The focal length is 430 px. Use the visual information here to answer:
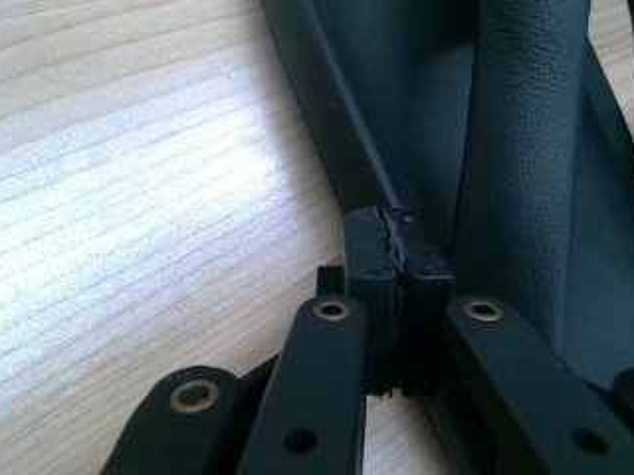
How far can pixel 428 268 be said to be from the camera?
3.03 inches

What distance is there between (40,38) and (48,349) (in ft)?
0.26

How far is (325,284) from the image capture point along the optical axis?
0.288ft

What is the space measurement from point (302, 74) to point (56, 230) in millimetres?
72

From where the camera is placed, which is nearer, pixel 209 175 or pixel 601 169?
pixel 209 175

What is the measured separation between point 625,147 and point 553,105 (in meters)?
0.10

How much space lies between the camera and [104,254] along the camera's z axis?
108 millimetres

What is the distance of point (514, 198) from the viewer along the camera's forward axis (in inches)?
3.58

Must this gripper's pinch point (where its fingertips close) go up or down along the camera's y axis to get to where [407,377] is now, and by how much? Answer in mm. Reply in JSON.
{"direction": "down", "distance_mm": 25}

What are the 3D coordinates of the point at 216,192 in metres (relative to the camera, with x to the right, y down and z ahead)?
(-0.027, -0.012, 0.120)

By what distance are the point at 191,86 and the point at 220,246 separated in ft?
0.16

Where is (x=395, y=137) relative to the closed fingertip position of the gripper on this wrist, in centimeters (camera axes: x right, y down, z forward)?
(0.6, -2.9, 0.6)

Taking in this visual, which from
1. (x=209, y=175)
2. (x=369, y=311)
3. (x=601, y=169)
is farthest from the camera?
(x=601, y=169)

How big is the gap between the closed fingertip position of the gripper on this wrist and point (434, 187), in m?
0.03

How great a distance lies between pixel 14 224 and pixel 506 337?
0.358 ft

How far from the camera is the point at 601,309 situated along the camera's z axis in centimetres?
13.5

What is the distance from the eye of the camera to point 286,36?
0.382ft

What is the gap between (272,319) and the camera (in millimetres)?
117

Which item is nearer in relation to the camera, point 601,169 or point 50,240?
point 50,240

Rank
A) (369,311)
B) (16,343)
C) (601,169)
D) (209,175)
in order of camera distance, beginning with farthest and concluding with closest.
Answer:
1. (601,169)
2. (209,175)
3. (16,343)
4. (369,311)

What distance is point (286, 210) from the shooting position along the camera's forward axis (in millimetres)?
125

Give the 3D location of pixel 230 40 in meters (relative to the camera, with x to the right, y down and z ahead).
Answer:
(-0.026, -0.060, 0.131)

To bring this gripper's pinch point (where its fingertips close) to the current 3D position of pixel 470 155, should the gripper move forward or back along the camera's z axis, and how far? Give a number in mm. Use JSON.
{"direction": "back", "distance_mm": 20}

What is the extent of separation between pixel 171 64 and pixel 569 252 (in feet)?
0.37

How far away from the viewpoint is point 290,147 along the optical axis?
0.13m

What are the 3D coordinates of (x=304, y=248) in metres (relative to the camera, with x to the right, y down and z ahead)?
(-0.004, 0.003, 0.124)

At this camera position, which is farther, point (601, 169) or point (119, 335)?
point (601, 169)
